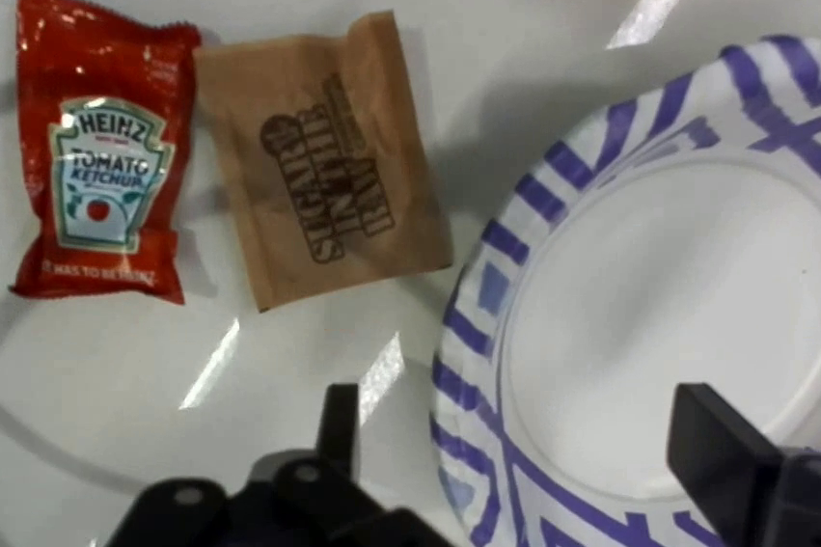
- Which side edge of the frame is the plate at (x=686, y=321) closest to: left or right?
- right
- In the camera view, does sliding the brown sugar packet at (x=323, y=162) toward the ketchup packet at (x=107, y=157) mean moving it left or right?
- left
- Which direction, left or right in the image, do you nudge the brown sugar packet at (x=323, y=162) to move it farther from the ketchup packet at (x=107, y=157)?
- right
